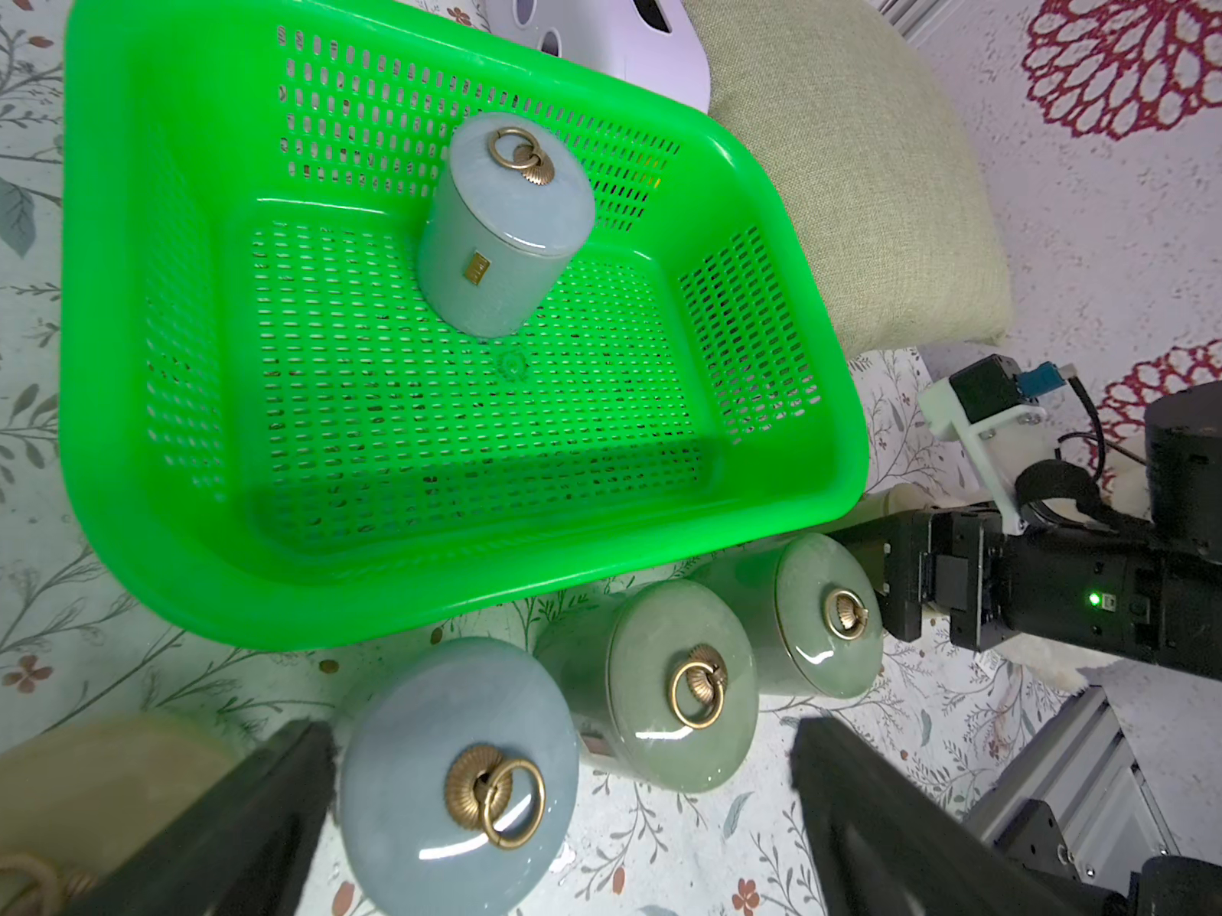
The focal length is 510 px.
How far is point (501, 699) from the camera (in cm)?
17.2
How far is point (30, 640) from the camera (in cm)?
19.0
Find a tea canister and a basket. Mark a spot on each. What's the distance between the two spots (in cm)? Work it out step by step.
Tea canister: pixel (505, 230), depth ~ 24.4 cm
Basket: pixel (435, 591), depth ~ 16.8 cm
Offset across the image ~ 14.2 cm
Depth offset = 24.4 - 16.8 = 7.6 cm
Straight-line distance = sqrt(offset across the image**2 + depth offset**2) = sqrt(14.2**2 + 7.6**2) = 16.1 cm
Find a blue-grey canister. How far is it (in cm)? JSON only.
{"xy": [457, 779], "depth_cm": 15.5}
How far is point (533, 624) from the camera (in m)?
0.28
